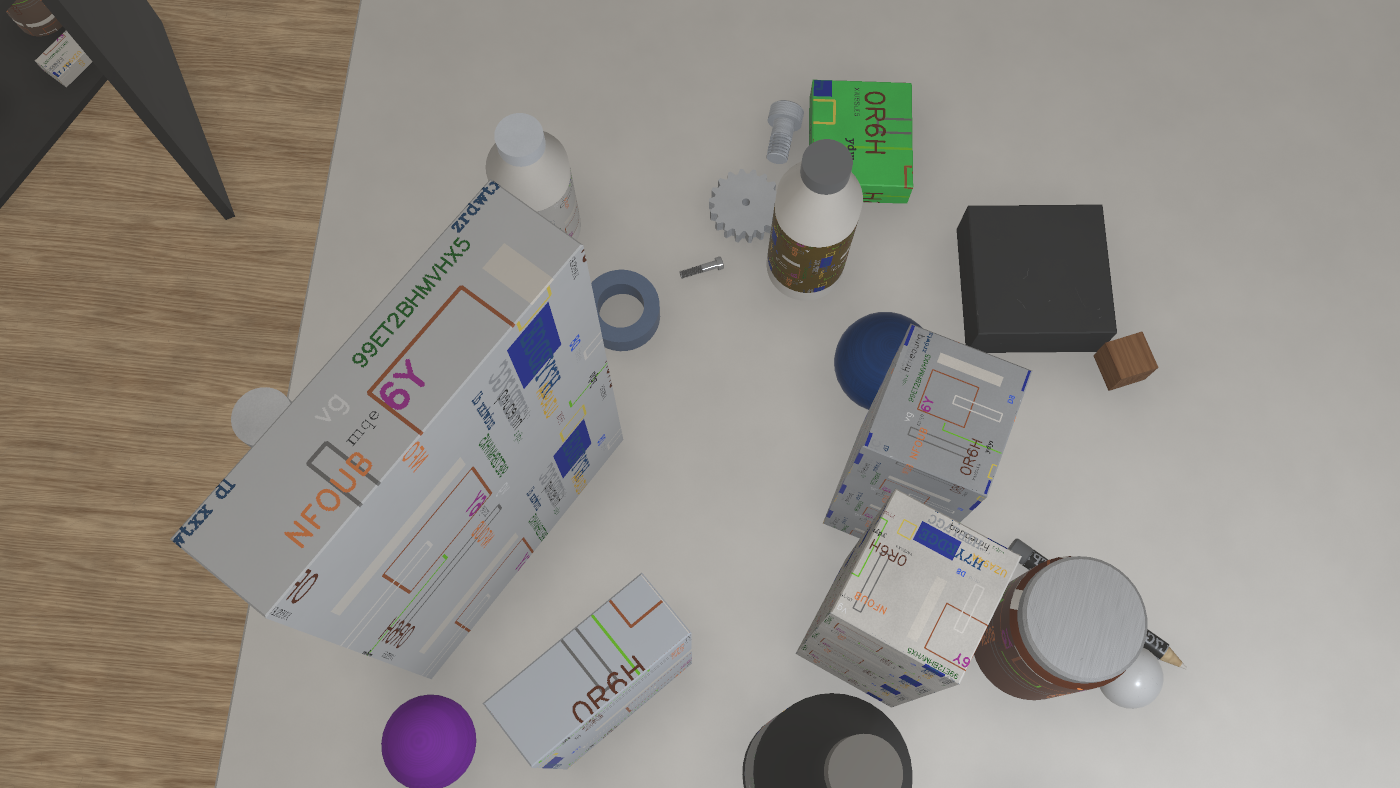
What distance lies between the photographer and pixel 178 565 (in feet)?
5.327

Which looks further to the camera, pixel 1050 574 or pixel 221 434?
pixel 221 434

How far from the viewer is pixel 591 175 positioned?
91.1 cm

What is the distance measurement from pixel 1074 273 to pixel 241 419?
0.537 meters

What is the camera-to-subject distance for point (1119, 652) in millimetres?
689

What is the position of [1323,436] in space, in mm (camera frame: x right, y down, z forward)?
(424, 29, 858)

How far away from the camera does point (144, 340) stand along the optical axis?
1712 millimetres

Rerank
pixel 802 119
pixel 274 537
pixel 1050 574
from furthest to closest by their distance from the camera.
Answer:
pixel 802 119 > pixel 1050 574 > pixel 274 537

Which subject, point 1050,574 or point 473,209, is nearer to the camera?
point 473,209

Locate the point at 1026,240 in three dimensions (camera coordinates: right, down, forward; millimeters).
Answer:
(221, -104, 855)

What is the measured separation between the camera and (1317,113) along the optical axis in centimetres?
92.9

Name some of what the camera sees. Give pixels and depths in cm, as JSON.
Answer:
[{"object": "bottle", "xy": [814, 222], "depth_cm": 77.2}, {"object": "bolt", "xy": [783, 129], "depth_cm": 90.1}]

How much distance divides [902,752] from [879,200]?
1.410 ft

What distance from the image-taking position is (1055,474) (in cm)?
84.9

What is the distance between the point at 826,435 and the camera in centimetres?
85.6

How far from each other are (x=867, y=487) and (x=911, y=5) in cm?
42.8

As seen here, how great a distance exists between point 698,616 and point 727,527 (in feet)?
0.202

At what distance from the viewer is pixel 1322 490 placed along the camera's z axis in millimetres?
847
